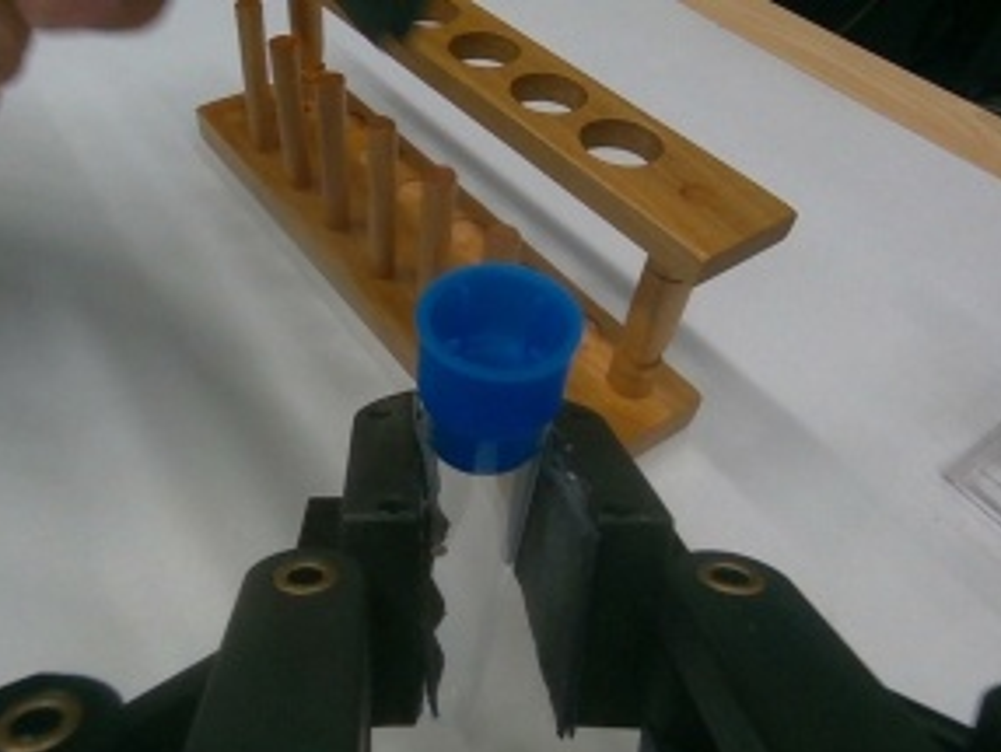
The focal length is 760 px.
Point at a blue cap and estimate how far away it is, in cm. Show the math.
Pixel: (498, 316)
Endpoints: (500, 264), (500, 470)
Size in the image = 470 − 264 = 206 px
True size ≈ 2.0 cm
Depth = focal length × true size ÷ size in the image = 760 × 2.0 ÷ 206 = 7.4 cm
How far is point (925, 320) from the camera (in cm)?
28.9
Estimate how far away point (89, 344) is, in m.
0.268
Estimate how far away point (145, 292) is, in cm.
28.6
